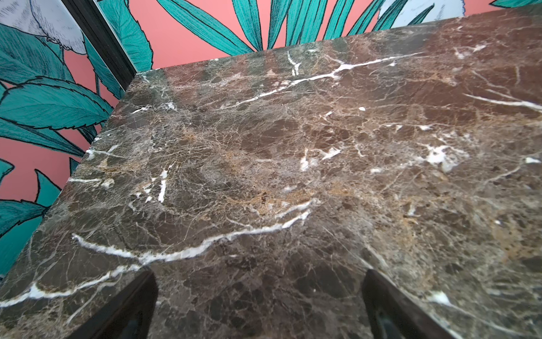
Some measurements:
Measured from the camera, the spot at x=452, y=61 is 11 in away.
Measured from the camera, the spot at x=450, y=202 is 7 in away.
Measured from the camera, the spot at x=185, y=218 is 8 in away.
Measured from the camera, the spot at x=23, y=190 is 9 in away.
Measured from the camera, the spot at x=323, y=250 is 6 in away.
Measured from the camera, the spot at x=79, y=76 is 12 in away.
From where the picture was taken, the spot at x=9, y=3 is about 9 in away.
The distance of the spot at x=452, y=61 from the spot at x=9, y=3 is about 22 in.
